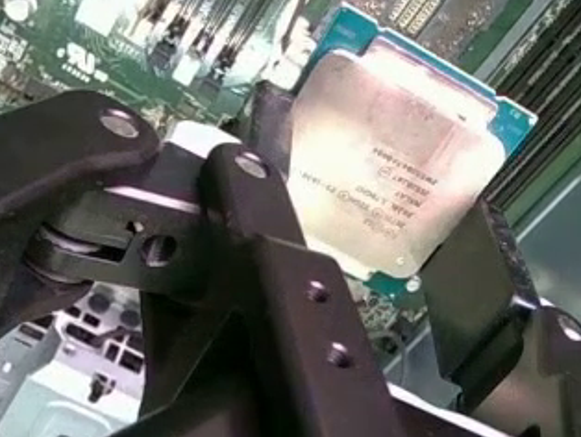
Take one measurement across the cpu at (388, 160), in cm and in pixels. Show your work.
Actual span: about 4.3 cm
Endpoints: (293, 102), (466, 208)
Apparent span = sqrt((466 - 293)^2 + (208 - 102)^2) = 203 px
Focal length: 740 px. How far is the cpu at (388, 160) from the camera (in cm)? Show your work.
Distance from the camera = focal length * actual span / apparent span = 740 * 4.3 / 203 = 15.7 cm
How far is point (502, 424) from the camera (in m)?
0.109
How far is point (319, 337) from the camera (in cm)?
8.3
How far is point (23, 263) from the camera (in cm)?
10.2
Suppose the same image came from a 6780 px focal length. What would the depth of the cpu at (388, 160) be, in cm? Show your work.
Distance from the camera = focal length * actual span / apparent span = 6780 * 4.3 / 203 = 143.6 cm
